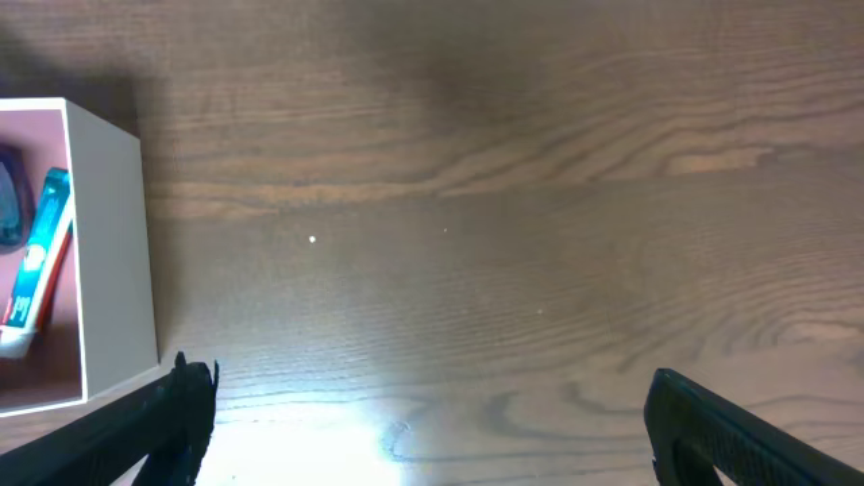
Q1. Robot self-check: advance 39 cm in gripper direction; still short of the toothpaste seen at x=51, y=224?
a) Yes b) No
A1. b

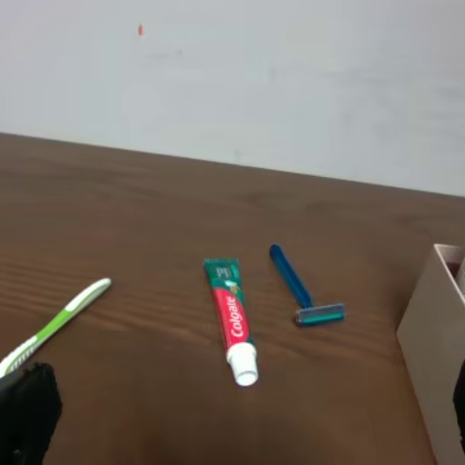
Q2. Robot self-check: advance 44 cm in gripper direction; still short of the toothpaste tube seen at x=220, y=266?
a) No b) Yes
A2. a

